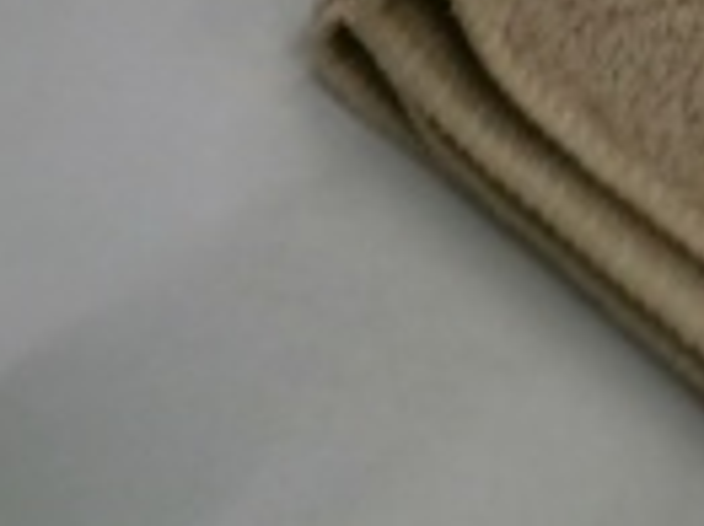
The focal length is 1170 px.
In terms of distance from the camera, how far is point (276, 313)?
15.6 centimetres

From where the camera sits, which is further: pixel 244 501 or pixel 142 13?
pixel 142 13

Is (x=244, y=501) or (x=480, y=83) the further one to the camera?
(x=480, y=83)

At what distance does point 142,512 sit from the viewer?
139 mm

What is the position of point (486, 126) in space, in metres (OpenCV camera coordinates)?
(0.018, -0.019, 0.169)

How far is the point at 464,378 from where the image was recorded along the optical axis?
0.16 metres

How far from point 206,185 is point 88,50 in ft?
0.09

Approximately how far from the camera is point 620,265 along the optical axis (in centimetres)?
16.6

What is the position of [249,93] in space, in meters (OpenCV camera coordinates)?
(-0.015, -0.025, 0.171)

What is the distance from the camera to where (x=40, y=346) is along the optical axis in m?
0.14

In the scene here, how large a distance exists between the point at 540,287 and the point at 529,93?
0.089ft

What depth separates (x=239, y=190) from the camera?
163mm

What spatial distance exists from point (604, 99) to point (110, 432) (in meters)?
0.09

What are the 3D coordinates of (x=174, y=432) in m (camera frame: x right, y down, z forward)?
(-0.022, 0.021, 0.145)

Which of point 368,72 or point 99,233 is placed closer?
point 99,233

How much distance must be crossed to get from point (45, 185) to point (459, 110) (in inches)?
2.31

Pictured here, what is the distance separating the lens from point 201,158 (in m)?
0.16

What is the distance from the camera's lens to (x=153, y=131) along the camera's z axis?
163 millimetres

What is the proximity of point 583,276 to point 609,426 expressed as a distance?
0.02 metres

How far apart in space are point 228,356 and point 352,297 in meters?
0.02

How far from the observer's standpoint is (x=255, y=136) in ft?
0.55
